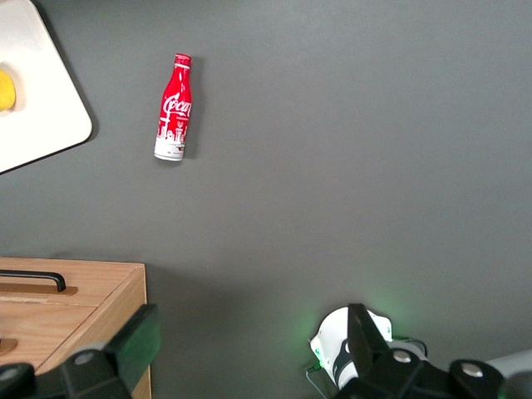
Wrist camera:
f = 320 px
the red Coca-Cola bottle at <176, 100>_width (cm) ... 5.0
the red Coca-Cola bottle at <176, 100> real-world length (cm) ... 18.5
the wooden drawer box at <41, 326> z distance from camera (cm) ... 47.2
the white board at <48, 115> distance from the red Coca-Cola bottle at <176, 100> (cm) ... 25.4
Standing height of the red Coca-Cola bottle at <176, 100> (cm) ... 4.1
